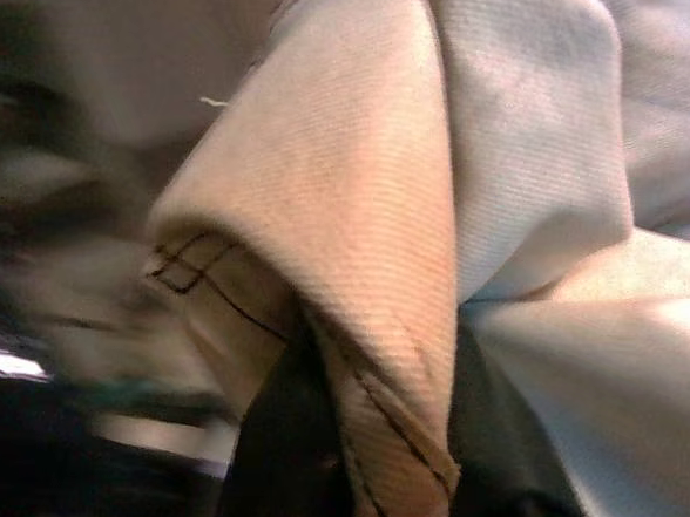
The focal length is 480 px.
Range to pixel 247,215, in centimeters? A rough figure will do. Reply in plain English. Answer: From the viewpoint of this photo, pixel 247,215 is 6 cm away.
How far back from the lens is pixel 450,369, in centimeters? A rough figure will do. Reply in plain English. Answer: Measured from the camera, pixel 450,369 is 6 cm away.
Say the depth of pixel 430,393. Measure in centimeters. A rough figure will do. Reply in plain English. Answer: Pixel 430,393 is at a depth of 6 cm.
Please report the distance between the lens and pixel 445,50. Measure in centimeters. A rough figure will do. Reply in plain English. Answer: Looking through the camera, pixel 445,50 is about 7 cm away.
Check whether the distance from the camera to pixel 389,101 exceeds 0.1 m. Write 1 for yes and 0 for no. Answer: 0
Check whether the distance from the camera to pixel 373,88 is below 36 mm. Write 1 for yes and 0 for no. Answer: 0
